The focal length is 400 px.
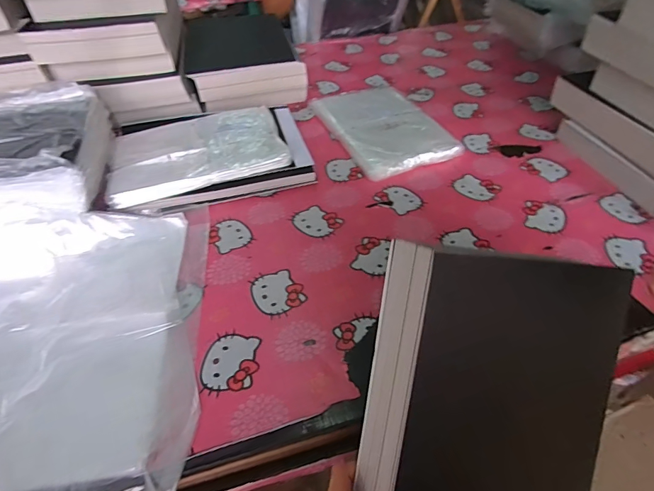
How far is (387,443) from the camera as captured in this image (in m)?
0.332

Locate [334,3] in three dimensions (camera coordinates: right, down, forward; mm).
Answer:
(24, -749, 1245)

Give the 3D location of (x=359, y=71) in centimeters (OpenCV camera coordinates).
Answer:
(10.0, -53.4, 123.0)

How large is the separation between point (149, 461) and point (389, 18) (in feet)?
4.699

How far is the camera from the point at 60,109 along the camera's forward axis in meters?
0.736

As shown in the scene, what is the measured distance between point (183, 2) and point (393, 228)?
76.02 inches

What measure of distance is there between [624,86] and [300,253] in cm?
67.8

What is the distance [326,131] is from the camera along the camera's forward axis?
95.8cm

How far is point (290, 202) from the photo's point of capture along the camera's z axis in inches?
29.87

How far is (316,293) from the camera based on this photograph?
607 mm

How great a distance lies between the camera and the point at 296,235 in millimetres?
700

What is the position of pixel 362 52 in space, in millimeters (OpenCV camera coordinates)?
(115, -625, 1302)

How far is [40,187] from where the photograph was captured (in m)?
0.594

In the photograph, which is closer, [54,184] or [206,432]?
[206,432]

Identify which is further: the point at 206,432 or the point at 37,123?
the point at 37,123

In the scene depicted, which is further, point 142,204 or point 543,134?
point 543,134

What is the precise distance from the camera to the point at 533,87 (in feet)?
3.534

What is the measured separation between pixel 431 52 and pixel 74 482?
4.443 feet

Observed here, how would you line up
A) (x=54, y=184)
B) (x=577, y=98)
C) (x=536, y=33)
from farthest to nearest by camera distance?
(x=536, y=33) → (x=577, y=98) → (x=54, y=184)

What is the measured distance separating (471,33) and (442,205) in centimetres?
96.4

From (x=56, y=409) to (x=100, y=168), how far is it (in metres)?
0.435

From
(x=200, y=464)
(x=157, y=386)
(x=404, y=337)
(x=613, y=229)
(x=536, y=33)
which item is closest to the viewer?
(x=404, y=337)

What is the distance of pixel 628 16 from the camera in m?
0.701
